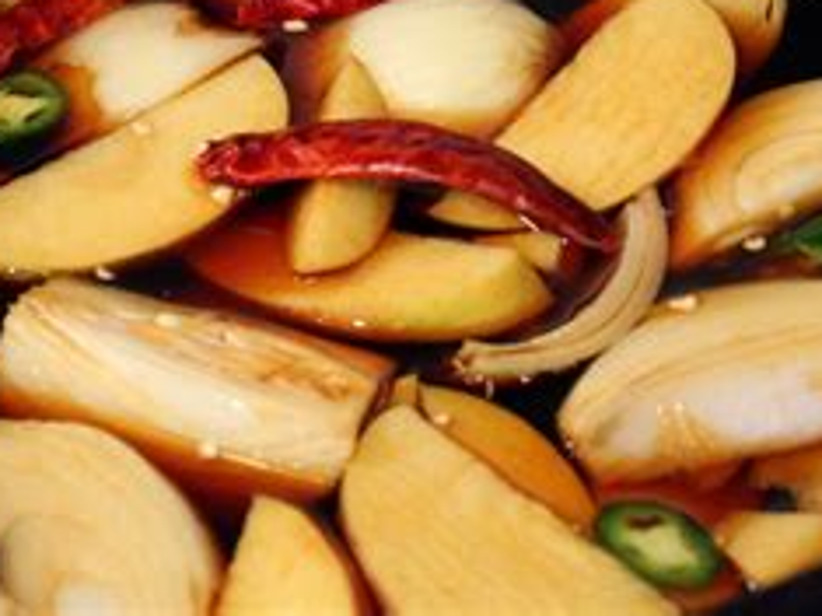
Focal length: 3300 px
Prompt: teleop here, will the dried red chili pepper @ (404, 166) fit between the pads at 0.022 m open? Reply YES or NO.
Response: YES

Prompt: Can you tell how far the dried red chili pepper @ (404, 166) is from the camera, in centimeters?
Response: I'd say 56.6 cm.

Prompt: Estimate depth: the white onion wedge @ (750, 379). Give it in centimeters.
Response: Its depth is about 53.6 cm.

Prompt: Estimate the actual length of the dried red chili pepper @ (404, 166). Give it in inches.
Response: About 2.8 in.

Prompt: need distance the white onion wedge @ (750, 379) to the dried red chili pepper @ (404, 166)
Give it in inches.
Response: 2.8 in

